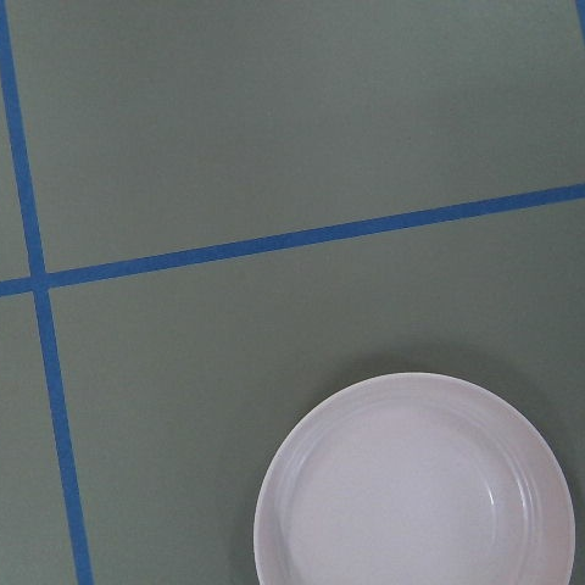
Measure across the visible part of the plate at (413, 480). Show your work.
Real size ≈ 19.2 cm
Edge pixels: (265, 478), (563, 478)
Size in the image = 563 - 265 = 298 px
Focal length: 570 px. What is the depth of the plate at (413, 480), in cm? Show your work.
Depth = focal length · real size / size in the image = 570 · 19.2 / 298 = 36.7 cm
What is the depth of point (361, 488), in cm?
38.0
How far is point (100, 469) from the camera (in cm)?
38.2
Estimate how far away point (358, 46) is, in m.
0.40
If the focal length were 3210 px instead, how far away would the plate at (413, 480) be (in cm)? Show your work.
Depth = focal length · real size / size in the image = 3210 · 19.2 / 298 = 206.8 cm
